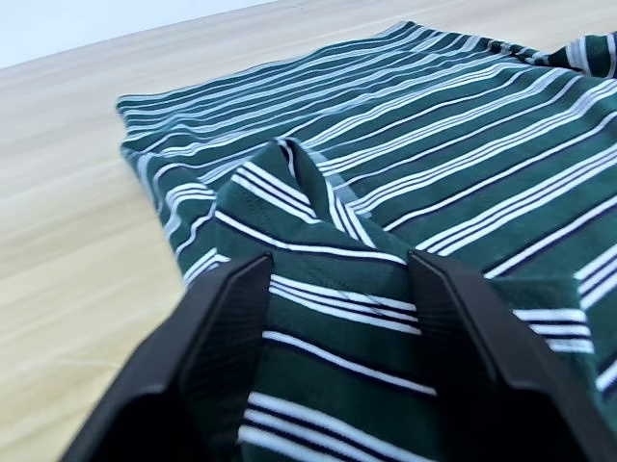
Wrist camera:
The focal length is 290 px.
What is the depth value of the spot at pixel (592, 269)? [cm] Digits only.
10.2

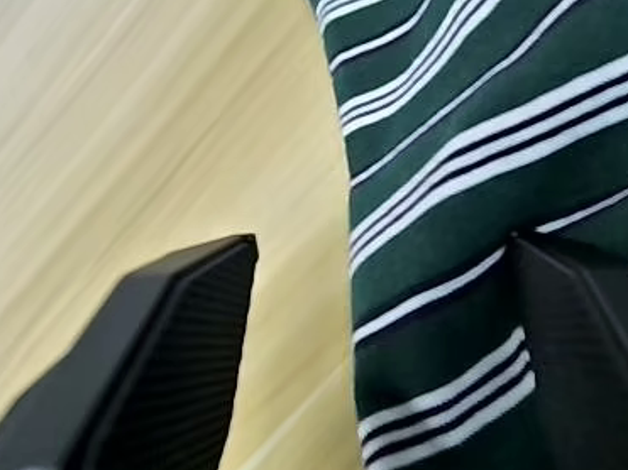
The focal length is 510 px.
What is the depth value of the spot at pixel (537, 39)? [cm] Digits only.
9.7

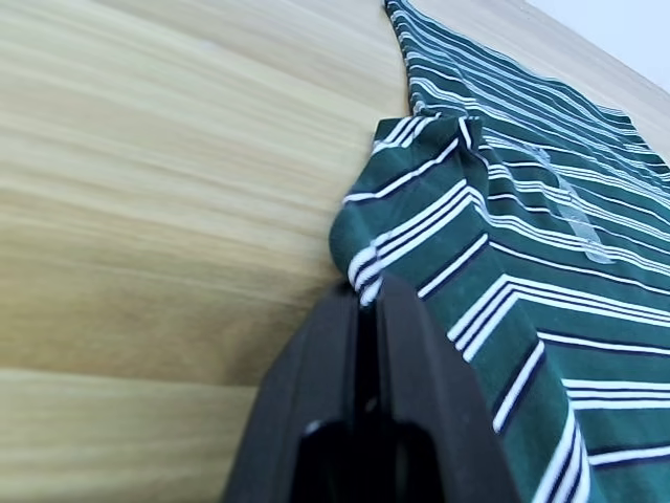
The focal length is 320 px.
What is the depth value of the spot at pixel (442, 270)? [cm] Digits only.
12.1

